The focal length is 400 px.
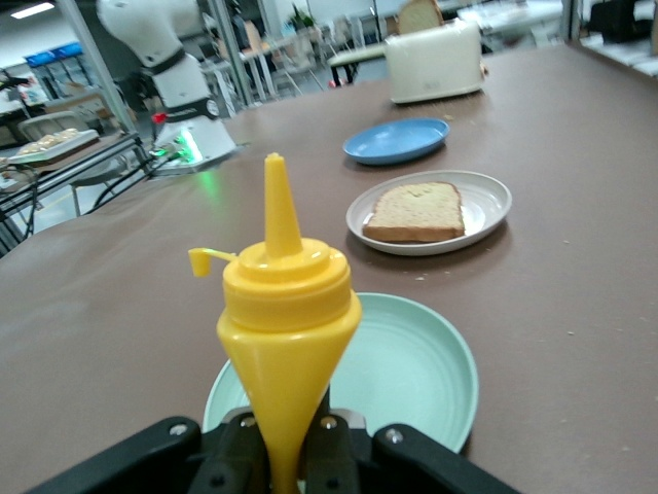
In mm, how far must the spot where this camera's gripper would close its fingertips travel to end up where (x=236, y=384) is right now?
179

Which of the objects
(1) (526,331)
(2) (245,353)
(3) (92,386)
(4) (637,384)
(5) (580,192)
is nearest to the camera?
(2) (245,353)

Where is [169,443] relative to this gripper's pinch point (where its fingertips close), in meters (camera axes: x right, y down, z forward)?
(-0.032, -0.008, -0.059)

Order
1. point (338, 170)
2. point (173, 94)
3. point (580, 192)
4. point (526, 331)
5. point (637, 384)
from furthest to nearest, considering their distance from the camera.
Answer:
point (173, 94)
point (338, 170)
point (580, 192)
point (526, 331)
point (637, 384)

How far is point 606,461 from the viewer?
0.747 ft

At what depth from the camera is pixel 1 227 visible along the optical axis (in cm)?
133.9

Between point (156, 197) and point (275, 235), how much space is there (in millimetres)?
839

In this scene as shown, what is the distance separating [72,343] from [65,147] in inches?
62.60

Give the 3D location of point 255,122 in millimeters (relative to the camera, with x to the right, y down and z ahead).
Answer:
(-248, -410, 1296)

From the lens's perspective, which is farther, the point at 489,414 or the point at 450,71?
the point at 450,71

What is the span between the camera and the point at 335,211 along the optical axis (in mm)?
594

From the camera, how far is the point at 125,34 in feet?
2.70

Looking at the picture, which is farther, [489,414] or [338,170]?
[338,170]

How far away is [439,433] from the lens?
255mm

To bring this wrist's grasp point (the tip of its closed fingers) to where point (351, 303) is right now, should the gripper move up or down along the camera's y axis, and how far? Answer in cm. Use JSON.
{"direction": "up", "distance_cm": 4.4}

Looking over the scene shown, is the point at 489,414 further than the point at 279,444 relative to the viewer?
Yes

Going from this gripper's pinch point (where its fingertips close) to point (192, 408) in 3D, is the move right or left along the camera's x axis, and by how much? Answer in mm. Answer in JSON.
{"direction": "left", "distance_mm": 105}

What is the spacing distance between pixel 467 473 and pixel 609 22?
5.108 ft

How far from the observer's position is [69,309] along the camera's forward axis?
52.2 centimetres

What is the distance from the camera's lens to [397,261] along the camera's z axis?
0.44 m

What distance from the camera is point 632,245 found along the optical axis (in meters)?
0.38

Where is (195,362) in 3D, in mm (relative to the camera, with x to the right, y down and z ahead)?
(-130, 109, 379)

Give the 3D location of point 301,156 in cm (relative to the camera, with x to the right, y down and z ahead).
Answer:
(-6.4, -19.8, 86.2)

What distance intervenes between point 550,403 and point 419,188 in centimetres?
33.8

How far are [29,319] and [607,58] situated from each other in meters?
1.33

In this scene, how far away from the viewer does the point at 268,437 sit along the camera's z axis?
11.0cm

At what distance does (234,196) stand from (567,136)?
1.902 feet
